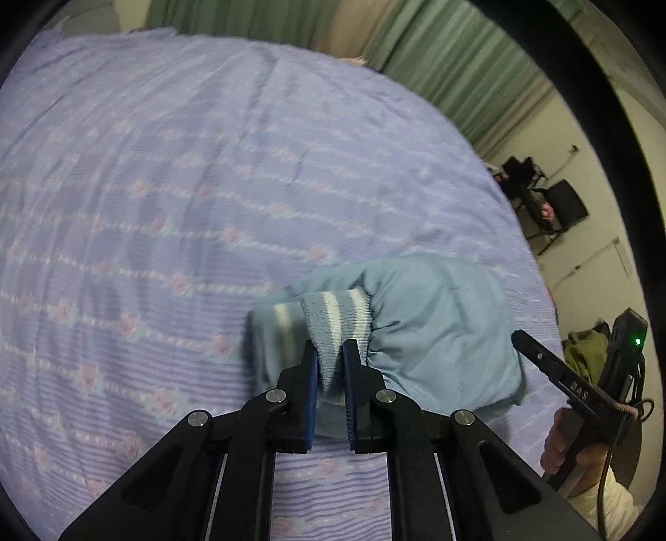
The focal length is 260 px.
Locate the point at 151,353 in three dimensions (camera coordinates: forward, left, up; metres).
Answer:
(0.158, 0.138, -0.054)

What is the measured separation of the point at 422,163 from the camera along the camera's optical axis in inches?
18.33

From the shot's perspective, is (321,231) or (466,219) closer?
(321,231)

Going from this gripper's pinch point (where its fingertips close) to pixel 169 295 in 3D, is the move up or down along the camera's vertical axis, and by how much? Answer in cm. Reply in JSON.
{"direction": "up", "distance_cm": 2.4}

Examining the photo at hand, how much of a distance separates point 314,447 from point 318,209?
243 millimetres

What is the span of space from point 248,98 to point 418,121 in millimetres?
562

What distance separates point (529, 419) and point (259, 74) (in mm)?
857

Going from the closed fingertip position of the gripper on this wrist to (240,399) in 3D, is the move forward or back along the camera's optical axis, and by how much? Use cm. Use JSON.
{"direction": "forward", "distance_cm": 4.1}

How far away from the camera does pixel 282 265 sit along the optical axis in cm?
23.5

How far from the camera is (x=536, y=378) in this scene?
1.103 ft

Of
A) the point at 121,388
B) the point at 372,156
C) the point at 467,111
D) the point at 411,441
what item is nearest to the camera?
the point at 411,441

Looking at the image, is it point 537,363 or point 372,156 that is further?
point 372,156

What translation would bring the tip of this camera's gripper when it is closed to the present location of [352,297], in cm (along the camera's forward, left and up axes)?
(2.1, -1.4, 2.6)

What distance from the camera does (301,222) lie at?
0.873ft

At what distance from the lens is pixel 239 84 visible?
362mm

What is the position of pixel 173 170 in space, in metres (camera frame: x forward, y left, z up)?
(0.231, 0.178, 0.127)

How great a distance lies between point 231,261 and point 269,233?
50 millimetres

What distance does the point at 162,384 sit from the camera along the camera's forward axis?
0.151 m

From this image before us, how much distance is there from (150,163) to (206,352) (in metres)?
0.230

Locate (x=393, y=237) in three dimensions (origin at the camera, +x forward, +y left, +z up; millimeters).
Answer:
(317, -81, 57)

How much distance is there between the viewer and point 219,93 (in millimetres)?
328

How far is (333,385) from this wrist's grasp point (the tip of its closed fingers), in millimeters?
20

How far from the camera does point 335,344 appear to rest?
126mm

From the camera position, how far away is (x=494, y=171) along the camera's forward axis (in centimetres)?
178.0

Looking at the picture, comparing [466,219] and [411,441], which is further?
[466,219]

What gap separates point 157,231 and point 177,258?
39 mm

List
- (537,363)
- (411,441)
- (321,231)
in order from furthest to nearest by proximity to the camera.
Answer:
(321,231) > (537,363) > (411,441)
